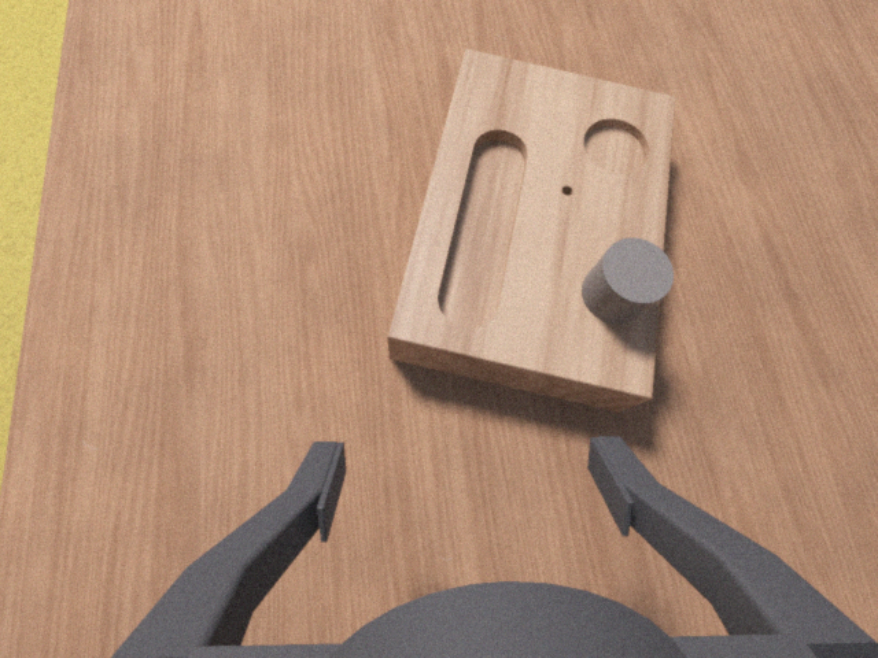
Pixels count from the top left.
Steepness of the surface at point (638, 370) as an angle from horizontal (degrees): 0
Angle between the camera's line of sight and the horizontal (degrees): 71
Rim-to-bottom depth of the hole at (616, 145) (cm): 0.6
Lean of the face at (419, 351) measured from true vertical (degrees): 0
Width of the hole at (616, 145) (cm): 3.6
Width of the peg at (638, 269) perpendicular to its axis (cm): 3.1
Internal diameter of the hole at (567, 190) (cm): 0.6
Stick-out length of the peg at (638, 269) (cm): 2.7
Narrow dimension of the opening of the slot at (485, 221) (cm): 2.9
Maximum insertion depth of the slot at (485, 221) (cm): 0.8
